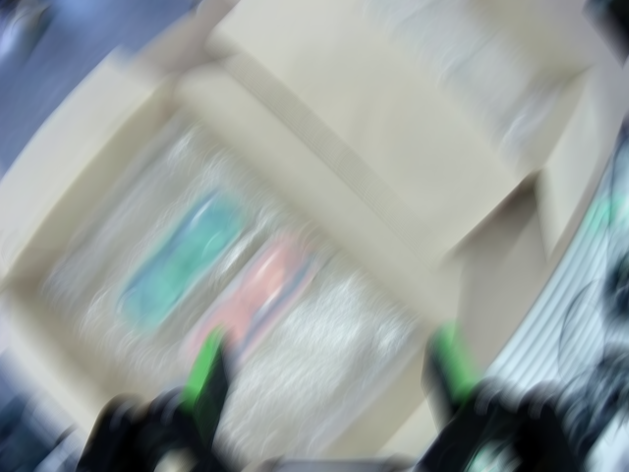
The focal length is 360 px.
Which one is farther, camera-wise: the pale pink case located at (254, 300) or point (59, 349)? pale pink case located at (254, 300)
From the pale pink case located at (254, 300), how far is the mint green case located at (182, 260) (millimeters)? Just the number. 83
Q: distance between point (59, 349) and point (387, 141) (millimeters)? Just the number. 371
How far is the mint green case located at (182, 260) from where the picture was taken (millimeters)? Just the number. 326
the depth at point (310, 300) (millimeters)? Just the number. 375
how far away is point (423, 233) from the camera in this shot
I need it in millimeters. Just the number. 356
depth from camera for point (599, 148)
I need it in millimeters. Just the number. 420
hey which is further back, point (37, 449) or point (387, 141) point (37, 449)
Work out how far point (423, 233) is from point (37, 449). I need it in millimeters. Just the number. 1663
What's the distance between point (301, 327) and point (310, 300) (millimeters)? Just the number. 31
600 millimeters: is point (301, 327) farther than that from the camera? No
